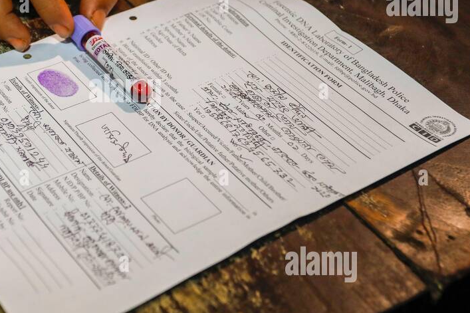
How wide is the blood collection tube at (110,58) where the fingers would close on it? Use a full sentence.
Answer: The span of the blood collection tube at (110,58) from edge to edge is 0.5 inches.
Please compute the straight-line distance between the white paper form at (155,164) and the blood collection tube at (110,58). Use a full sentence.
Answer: From the white paper form at (155,164) to the blood collection tube at (110,58) it is 3.3 inches.
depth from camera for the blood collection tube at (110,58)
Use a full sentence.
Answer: Along the camera's viewing axis, the blood collection tube at (110,58) is 24.6 inches out.
